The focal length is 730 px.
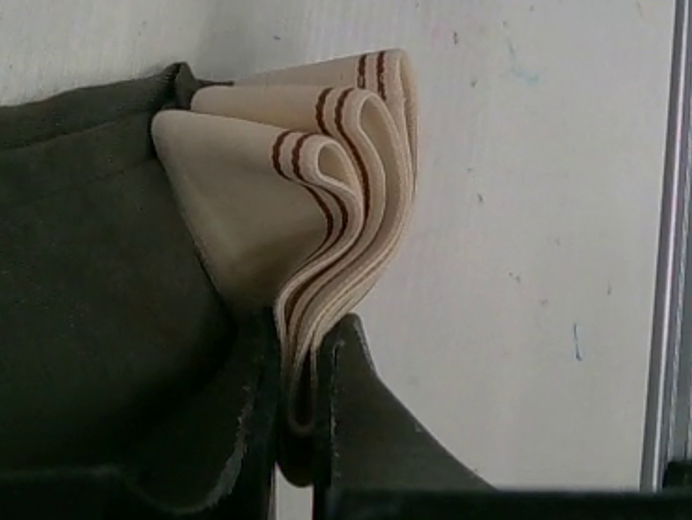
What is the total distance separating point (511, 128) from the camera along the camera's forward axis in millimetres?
242

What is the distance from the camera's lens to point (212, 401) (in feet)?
0.32

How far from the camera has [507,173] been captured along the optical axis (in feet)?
0.79

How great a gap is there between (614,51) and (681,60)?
8.3 centimetres

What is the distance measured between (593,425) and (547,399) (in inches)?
1.77

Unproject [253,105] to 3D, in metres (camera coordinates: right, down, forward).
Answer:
(-0.016, -0.027, 0.127)

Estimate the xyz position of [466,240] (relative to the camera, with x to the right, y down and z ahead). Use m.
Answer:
(0.037, -0.006, 0.223)

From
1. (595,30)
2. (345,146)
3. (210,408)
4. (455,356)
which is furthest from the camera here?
(595,30)

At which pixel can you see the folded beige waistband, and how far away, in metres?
(313, 173), 0.117 metres

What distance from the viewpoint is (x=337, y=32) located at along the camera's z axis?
17.7 centimetres

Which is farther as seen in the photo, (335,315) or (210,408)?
(335,315)

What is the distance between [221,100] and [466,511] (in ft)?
0.36

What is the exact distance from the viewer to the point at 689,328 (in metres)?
0.38

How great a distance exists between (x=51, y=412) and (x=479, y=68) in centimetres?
16.5

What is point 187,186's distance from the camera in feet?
0.43

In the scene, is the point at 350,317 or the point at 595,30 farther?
the point at 595,30

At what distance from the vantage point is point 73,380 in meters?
0.12

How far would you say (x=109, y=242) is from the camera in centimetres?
12.2
